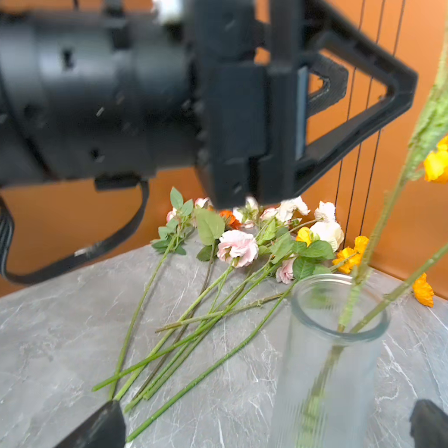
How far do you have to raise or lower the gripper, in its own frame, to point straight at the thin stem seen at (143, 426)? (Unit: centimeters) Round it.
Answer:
It's 22 cm down.
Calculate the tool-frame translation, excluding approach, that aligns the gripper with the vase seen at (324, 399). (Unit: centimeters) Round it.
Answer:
You'd move 4 cm right and 9 cm down.
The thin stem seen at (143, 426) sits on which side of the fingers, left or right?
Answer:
Should be left.
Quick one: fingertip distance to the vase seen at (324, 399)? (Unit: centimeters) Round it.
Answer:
12 cm from the fingertips.
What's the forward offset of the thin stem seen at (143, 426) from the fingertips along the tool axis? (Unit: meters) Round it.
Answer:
0.15 m or so.
